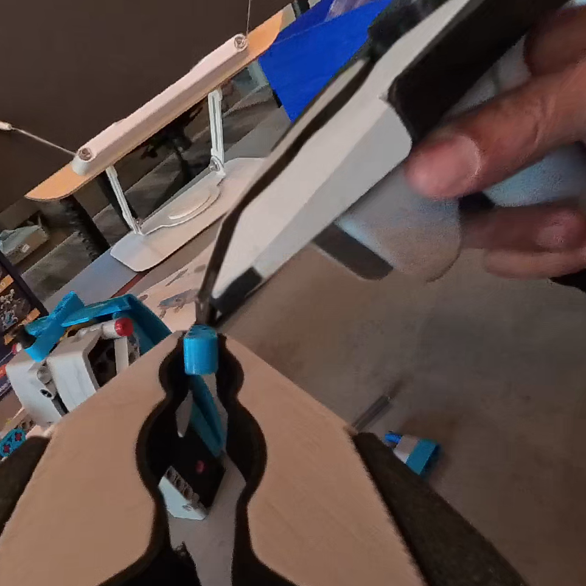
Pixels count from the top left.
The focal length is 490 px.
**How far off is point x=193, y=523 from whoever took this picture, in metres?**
I'd say 0.235 metres.

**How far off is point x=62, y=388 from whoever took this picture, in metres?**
I'd say 0.195 metres.

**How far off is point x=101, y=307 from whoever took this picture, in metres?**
I'd say 0.205 metres.

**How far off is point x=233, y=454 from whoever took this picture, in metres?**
I'd say 0.107 metres.

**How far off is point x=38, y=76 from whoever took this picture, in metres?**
I'd say 0.473 metres.

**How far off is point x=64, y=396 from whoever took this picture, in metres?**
I'd say 0.197 metres.

